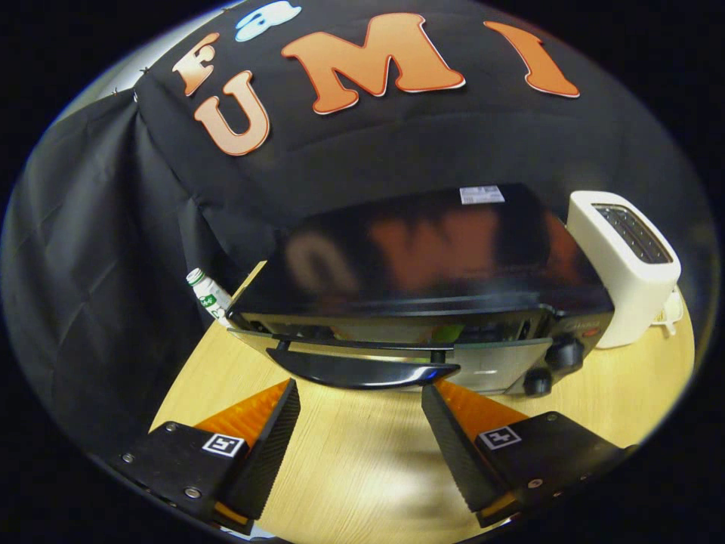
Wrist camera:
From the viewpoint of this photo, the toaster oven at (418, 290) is 157mm away.
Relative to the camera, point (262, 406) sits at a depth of 101mm.
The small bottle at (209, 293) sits 375mm from the camera.
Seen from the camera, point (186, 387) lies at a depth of 387mm.
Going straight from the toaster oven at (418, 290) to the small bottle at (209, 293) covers 376mm.
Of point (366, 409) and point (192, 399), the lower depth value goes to point (366, 409).
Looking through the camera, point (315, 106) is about 454mm away.
